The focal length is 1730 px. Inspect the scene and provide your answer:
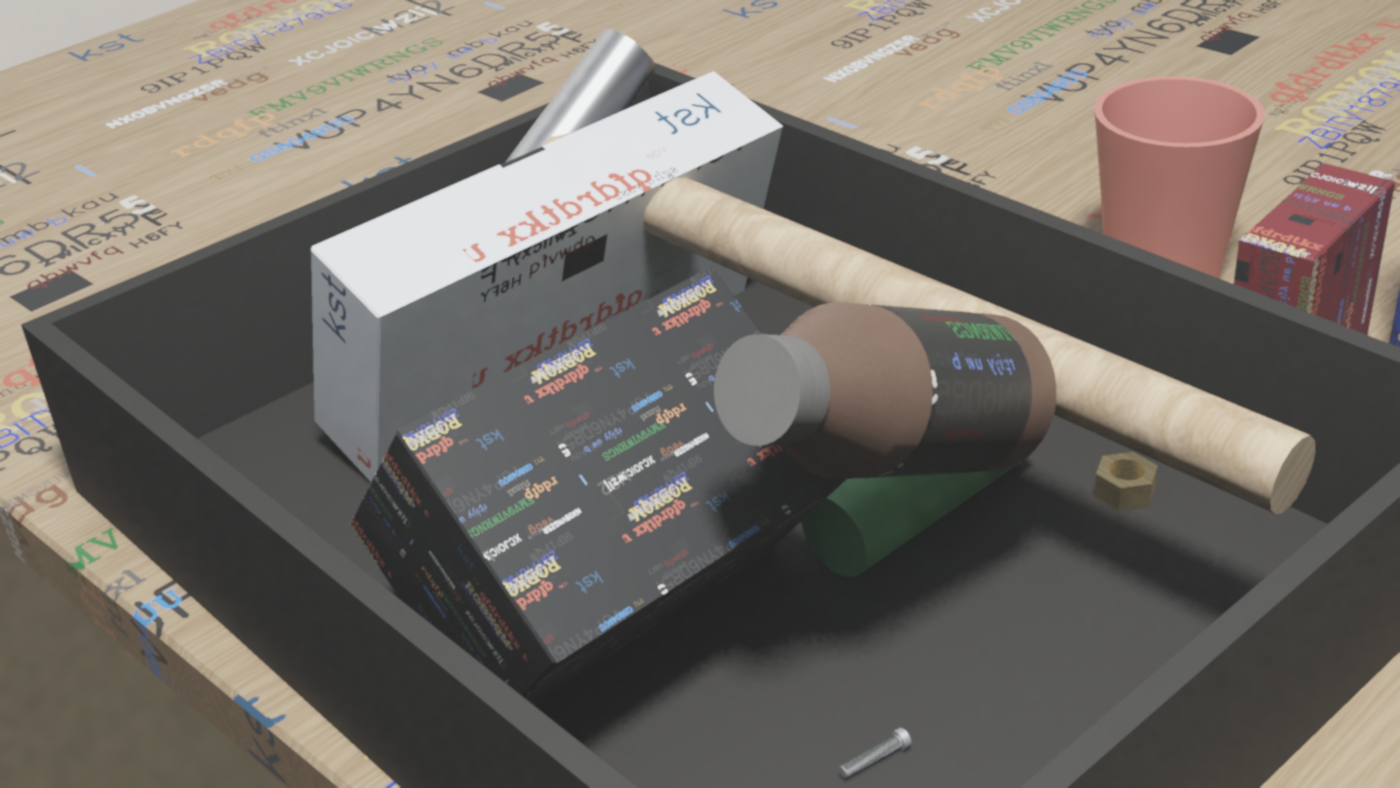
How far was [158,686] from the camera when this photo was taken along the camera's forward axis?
126.6cm

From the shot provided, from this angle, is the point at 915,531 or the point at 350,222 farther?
the point at 350,222

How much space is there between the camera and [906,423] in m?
0.477

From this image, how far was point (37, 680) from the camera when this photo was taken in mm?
1187

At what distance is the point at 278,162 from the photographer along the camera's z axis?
2.910 feet

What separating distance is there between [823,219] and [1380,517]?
0.296 m

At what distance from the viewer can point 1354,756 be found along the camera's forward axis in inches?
19.95

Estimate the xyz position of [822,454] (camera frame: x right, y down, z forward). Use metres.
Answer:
(0.034, 0.017, 0.479)

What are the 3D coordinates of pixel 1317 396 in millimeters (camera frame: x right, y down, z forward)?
(204, 1, 571)

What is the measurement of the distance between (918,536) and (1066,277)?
0.374 ft

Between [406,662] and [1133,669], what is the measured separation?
0.226 m

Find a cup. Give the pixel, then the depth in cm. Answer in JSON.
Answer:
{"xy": [1175, 179], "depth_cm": 68.0}

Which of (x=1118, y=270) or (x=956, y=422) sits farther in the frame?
(x=1118, y=270)

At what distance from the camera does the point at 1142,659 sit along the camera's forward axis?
0.542 meters

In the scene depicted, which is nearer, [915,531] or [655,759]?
[655,759]

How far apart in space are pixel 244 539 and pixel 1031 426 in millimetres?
244

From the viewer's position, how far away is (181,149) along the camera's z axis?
0.907 meters

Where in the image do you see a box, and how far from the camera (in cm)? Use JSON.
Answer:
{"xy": [582, 493], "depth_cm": 50.1}

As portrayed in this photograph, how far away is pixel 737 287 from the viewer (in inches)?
29.10
